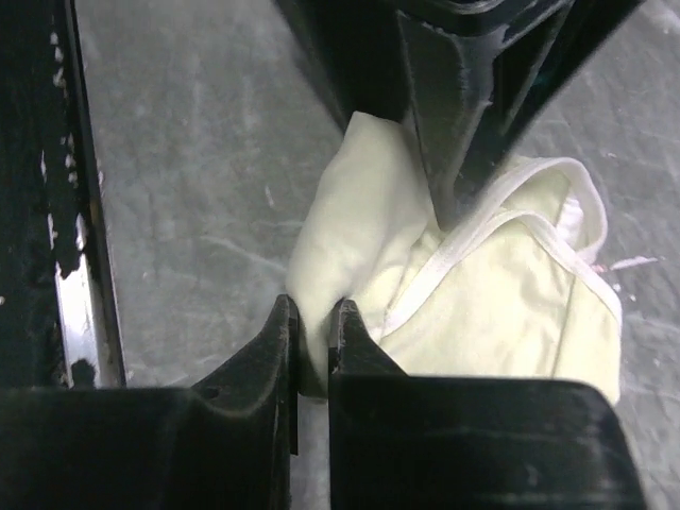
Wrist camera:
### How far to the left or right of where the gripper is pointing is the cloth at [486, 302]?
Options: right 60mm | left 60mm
right 60mm

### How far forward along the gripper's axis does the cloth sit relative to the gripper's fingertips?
16mm.

